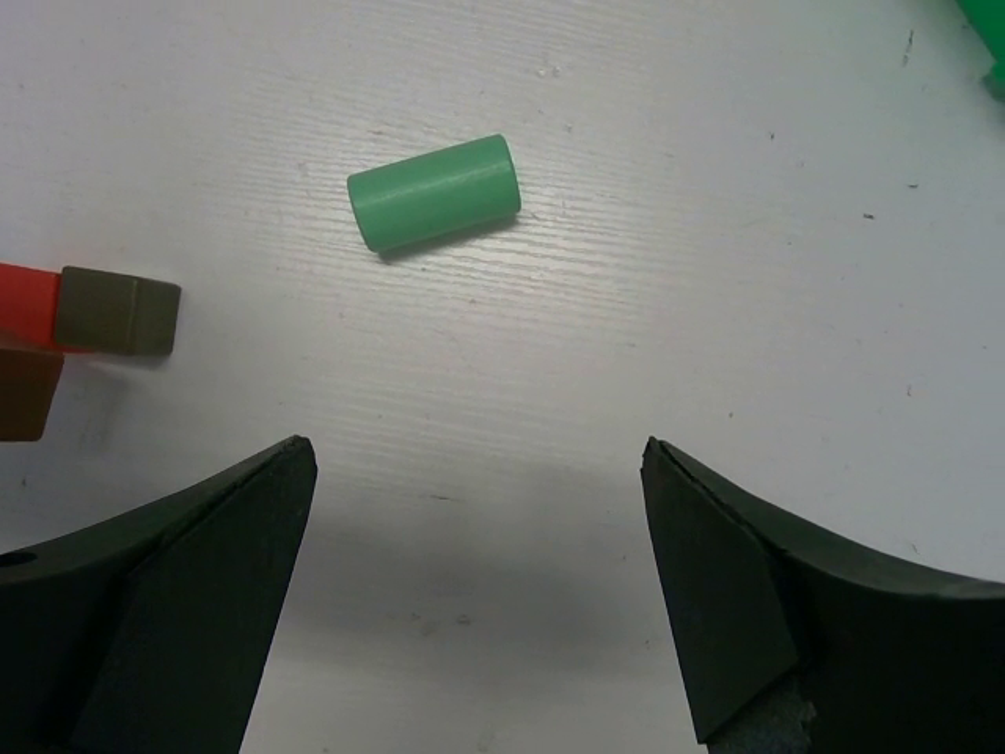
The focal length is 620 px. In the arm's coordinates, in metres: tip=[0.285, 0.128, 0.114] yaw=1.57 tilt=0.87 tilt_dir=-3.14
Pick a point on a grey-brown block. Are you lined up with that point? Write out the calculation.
Grey-brown block: pixel (110, 313)
Spot straight below the gripper: (487, 424)
Error right in the image ≈ -0.135 m
Error up in the image ≈ 0.040 m
Image right, in the arm's axes = (cos(yaw), sin(yaw)) = (cos(1.57), sin(1.57)) = (0.001, 1.000)
Image up, in the arm's axes = (-sin(yaw), cos(yaw)) = (-1.000, 0.001)
Move = error right × image right + error up × image up = -0.135 × (0.001, 1.000) + 0.040 × (-1.000, 0.001) = (-0.040, -0.135) m
Target = tip + move = (0.285, 0.128) + (-0.040, -0.135) = (0.245, -0.007) m
Length of the move = √((-0.040)² + (-0.135)²) = 0.141 m
Lined up (within 0.02 m)? 0.141 ≥ 0.02, so no
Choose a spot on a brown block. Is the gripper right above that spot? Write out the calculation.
Brown block: pixel (29, 369)
Spot straight below the gripper: (487, 424)
Error right in the image ≈ -0.140 m
Error up in the image ≈ 0.020 m
Image right, in the arm's axes = (cos(yaw), sin(yaw)) = (cos(1.57), sin(1.57)) = (0.001, 1.000)
Image up, in the arm's axes = (-sin(yaw), cos(yaw)) = (-1.000, 0.001)
Move = error right × image right + error up × image up = -0.140 × (0.001, 1.000) + 0.020 × (-1.000, 0.001) = (-0.020, -0.140) m
Target = tip + move = (0.285, 0.128) + (-0.020, -0.140) = (0.265, -0.012) m
Length of the move = √((-0.020)² + (-0.140)²) = 0.141 m
Lined up (within 0.02 m)? 0.141 ≥ 0.02, so no
